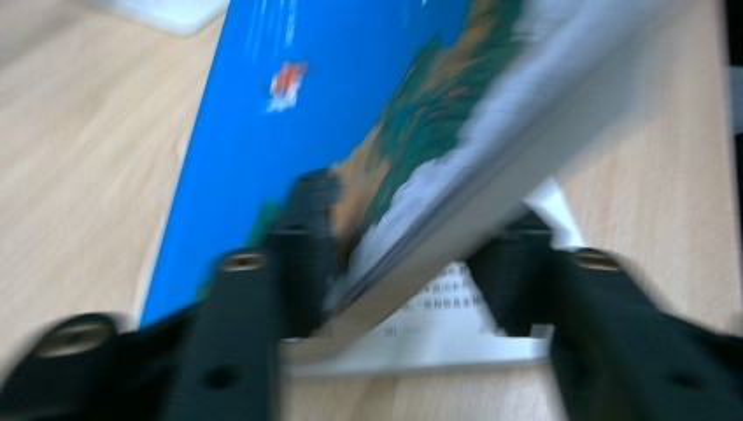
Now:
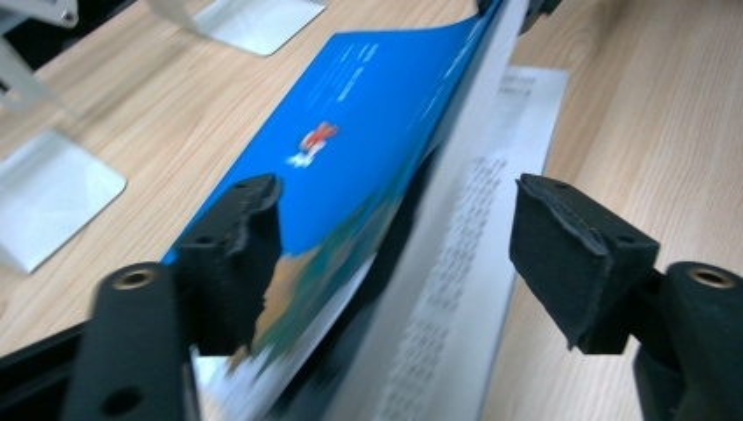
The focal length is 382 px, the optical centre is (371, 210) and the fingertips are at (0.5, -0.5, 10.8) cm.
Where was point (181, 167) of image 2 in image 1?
[77, 167]
